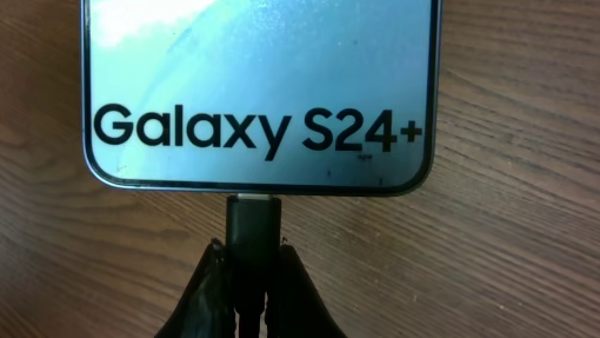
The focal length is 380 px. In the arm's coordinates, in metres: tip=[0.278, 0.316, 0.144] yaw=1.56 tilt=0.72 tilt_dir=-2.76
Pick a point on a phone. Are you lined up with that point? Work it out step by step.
Phone: at (260, 14)
Spot straight below the gripper: (262, 264)
Error right in the picture ≈ 0.009 m
Error up in the picture ≈ 0.049 m
Picture right, in the arm's axes = (cos(yaw), sin(yaw)) = (cos(1.56), sin(1.56)) = (0.011, 1.000)
Picture up, in the arm's axes = (-sin(yaw), cos(yaw)) = (-1.000, 0.011)
Move = error right × picture right + error up × picture up = 0.009 × (0.011, 1.000) + 0.049 × (-1.000, 0.011) = (-0.049, 0.010) m
Goal = tip + move = (0.278, 0.316) + (-0.049, 0.010) = (0.229, 0.326) m
Length of the move = √((-0.049)² + 0.010²) = 0.050 m
Lined up (within 0.02 m)? 0.050 ≥ 0.02, so no
